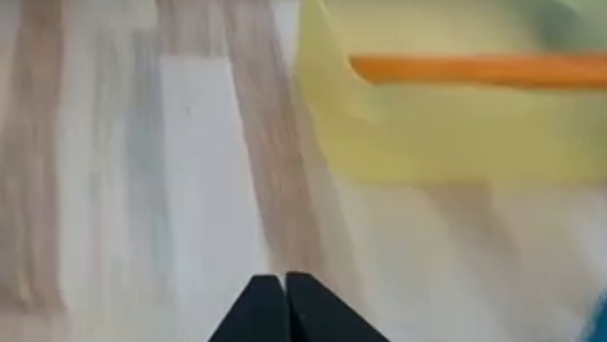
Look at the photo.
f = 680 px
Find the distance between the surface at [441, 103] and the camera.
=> 33.2 cm.
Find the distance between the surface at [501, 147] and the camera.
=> 36.5 cm.
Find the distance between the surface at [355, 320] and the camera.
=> 8.8 cm.
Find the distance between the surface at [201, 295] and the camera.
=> 29.1 cm.
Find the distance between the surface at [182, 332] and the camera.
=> 27.5 cm.
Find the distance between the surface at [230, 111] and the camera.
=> 38.3 cm.
